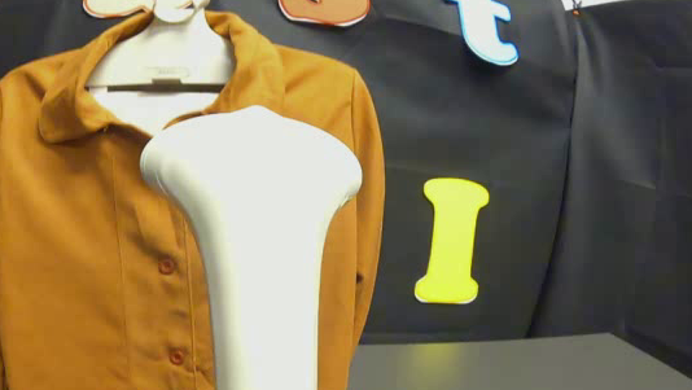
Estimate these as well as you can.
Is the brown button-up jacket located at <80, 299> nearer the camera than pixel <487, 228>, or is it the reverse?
The brown button-up jacket located at <80, 299>.
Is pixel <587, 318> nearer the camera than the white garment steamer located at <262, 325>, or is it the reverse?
The white garment steamer located at <262, 325>.
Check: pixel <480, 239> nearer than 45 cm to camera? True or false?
False.
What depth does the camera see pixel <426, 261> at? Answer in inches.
~36 in.
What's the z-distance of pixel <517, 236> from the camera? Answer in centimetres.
~100 cm.
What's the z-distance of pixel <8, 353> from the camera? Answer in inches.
~11 in.
